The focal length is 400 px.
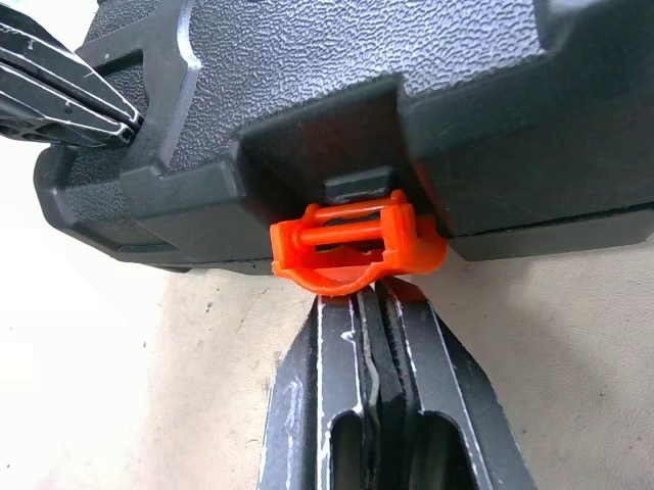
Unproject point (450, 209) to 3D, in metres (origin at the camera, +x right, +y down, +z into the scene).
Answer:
(0.022, -0.006, 0.071)

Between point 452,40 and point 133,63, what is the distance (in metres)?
0.11

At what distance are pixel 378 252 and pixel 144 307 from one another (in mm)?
136

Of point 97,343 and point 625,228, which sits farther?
point 97,343

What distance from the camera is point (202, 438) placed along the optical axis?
0.14 m

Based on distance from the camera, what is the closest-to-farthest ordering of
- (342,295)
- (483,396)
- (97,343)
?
(483,396) → (342,295) → (97,343)

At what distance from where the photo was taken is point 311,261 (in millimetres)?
79

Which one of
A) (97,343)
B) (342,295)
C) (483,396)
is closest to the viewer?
(483,396)

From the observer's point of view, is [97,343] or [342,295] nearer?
[342,295]

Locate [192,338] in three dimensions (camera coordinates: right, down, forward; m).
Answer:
(-0.051, 0.036, 0.156)

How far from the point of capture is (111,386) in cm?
17.1

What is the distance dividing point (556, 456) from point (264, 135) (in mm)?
90

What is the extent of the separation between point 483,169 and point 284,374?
45 millimetres

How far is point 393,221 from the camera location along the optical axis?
65 millimetres

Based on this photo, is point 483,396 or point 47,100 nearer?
point 483,396

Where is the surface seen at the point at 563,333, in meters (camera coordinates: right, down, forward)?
(0.054, 0.020, 0.090)

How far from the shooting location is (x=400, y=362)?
6.7 centimetres

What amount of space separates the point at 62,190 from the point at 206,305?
0.213 ft

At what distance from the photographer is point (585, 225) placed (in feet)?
0.23

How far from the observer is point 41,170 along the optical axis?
124 millimetres

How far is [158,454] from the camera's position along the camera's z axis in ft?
0.48

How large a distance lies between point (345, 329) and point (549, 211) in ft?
0.13

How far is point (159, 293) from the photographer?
0.17 metres
